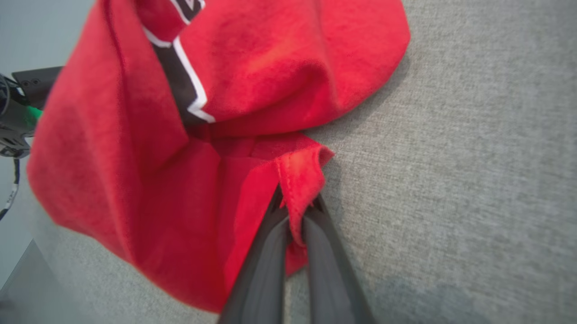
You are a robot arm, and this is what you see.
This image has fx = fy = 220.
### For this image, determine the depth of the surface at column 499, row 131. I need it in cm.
It's roughly 10cm from the lens.

